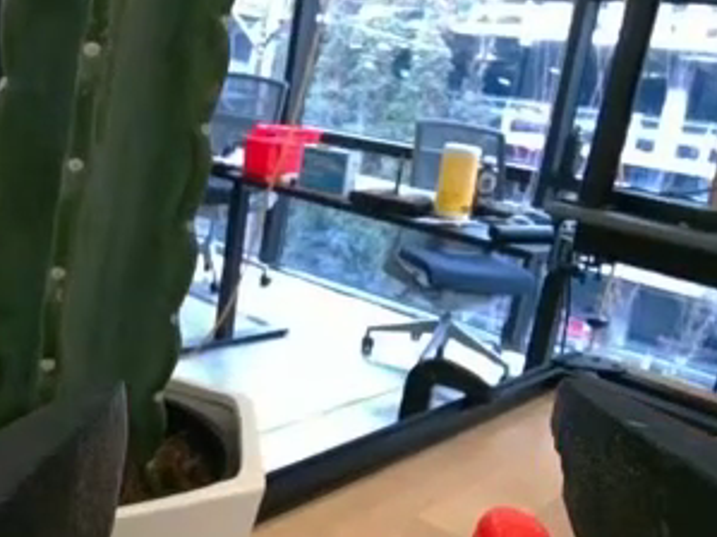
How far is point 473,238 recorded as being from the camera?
6.387 ft

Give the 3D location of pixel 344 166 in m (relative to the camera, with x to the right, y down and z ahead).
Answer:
(-0.048, -0.296, 2.278)

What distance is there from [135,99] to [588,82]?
3648mm

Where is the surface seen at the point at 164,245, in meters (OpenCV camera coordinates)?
(-0.059, -0.007, 0.228)

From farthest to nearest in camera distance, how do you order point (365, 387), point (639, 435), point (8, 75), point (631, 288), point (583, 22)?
1. point (583, 22)
2. point (631, 288)
3. point (365, 387)
4. point (8, 75)
5. point (639, 435)

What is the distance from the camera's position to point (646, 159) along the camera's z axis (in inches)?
135.91

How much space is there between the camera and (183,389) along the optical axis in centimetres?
28.1

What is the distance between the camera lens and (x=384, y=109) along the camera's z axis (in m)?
4.04

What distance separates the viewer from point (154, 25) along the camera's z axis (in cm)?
20.8

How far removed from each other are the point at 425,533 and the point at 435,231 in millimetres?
1515

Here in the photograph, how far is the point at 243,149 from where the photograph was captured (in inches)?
94.86

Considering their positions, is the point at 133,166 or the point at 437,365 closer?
the point at 133,166

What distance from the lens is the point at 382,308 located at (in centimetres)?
378.2

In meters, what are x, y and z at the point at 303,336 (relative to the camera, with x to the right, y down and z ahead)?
(-0.239, 0.287, 3.252)

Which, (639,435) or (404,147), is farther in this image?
(404,147)

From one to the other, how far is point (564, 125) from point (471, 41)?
613mm

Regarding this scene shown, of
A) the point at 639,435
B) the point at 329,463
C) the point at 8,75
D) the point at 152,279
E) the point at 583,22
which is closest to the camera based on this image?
the point at 639,435

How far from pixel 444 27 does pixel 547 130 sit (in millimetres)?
727

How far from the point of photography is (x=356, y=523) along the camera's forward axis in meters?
0.48

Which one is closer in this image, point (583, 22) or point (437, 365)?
point (437, 365)

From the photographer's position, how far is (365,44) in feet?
13.29

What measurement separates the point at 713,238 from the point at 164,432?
93.7 centimetres

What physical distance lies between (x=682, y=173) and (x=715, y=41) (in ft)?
1.75
